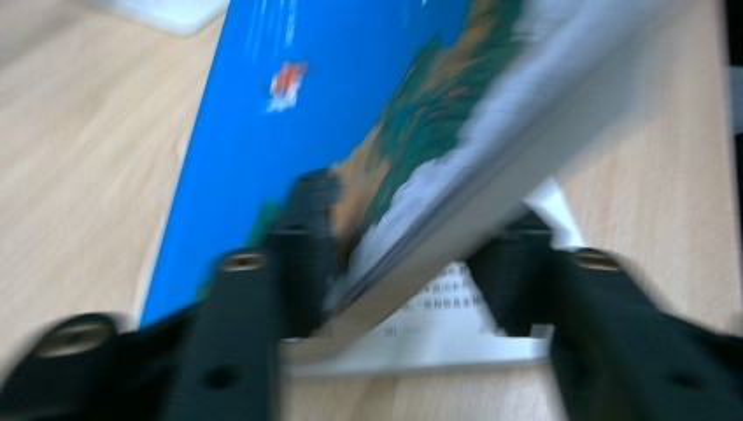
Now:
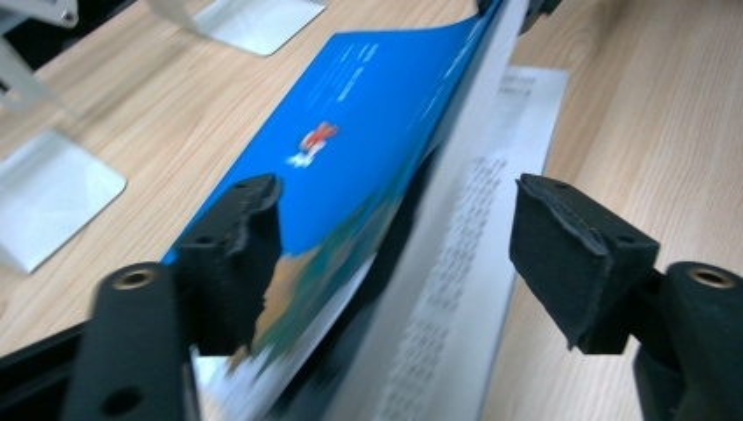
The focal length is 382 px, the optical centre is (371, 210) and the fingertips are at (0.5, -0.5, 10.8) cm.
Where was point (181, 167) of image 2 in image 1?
[77, 167]
